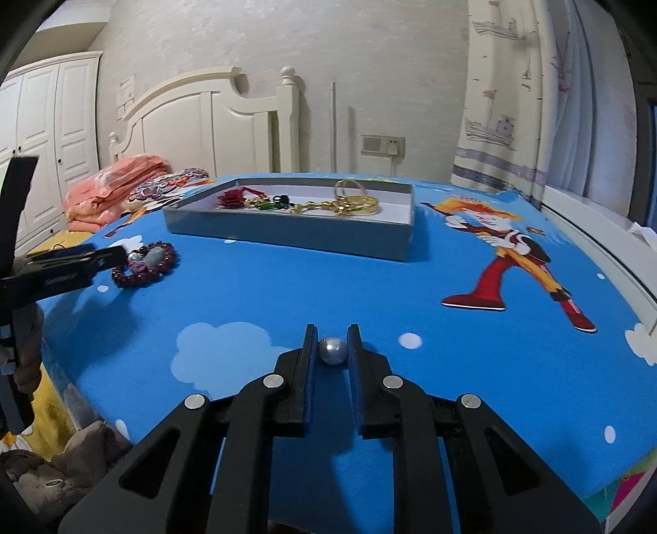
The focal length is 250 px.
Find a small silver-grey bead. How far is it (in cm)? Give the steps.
Position in the image: (334, 350)
Endpoints: (333, 337), (333, 365)
Apparent span = 365 - 337 = 28 px
True span ~ 1.4 cm
Distance = focal length * true span / apparent span = 250 * 1.4 / 28 = 12.5 cm
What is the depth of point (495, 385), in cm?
9.9
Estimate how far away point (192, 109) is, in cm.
95.1
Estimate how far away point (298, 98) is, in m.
0.870
